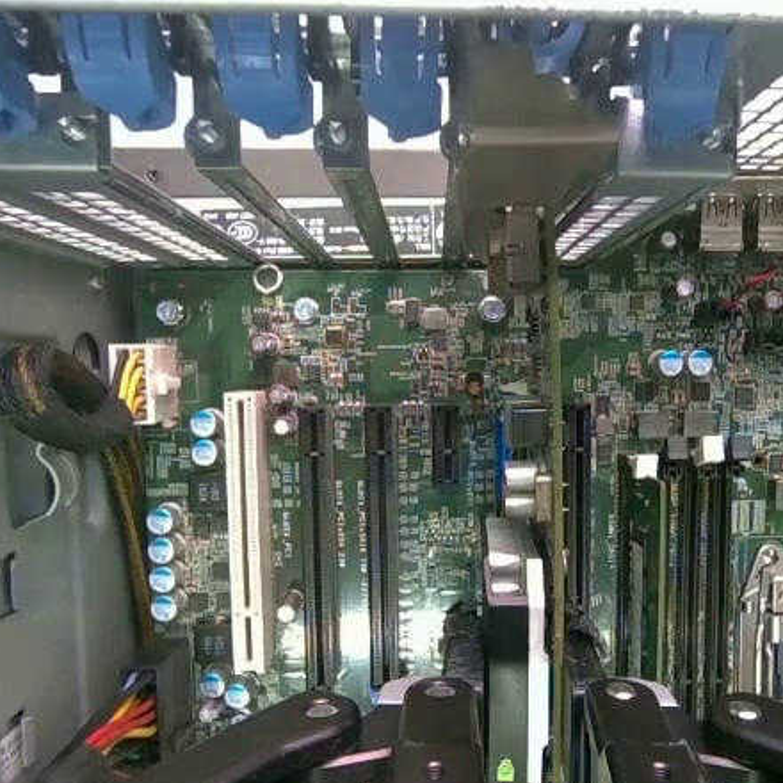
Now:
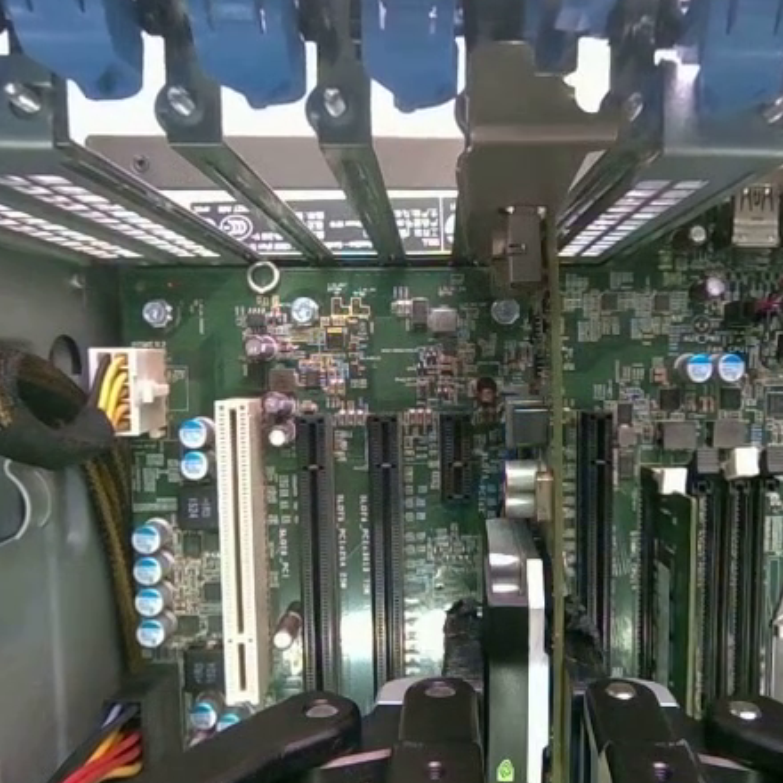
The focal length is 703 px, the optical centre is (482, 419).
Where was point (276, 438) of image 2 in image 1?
[280, 428]
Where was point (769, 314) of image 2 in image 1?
[733, 313]
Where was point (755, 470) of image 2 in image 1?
[721, 457]
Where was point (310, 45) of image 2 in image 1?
[317, 84]
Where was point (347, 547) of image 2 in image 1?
[346, 529]
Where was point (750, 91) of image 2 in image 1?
[688, 123]
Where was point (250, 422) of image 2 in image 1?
[256, 413]
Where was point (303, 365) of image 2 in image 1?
[304, 360]
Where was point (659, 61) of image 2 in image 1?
[614, 97]
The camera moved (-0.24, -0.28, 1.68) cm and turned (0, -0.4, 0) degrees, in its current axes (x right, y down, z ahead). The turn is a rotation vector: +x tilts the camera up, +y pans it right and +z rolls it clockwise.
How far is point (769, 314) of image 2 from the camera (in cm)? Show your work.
In image 1: (733, 313)
Lens distortion: small
Without the rotation = (733, 313) rotated by (0, 0.4, 0) degrees = (739, 313)
Disparity in x = 739 − 769 = -30 px
Pixels from centre = 739 − 482 = 257 px
Depth = (focal length × move right − pixels from centre × move ahead) ÷ disparity = (703 × (-0.24) − 257 × 1.68) ÷ (-30) = (-168.72 − 431.76) ÷ (-30) = -600.48 ÷ (-30) = 20.0 cm
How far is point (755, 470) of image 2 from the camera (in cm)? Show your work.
In image 1: (721, 457)
Lens distortion: small
Without the rotation = (721, 457) rotated by (0, 0.4, 0) degrees = (726, 457)
Disparity in x = 726 − 755 = -29 px
Pixels from centre = 726 − 482 = 244 px
Depth = (focal length × move right − pixels from centre × move ahead) ÷ disparity = (703 × (-0.24) − 244 × 1.68) ÷ (-29) = (-168.72 − 409.92) ÷ (-29) = -578.64 ÷ (-29) = 20.0 cm
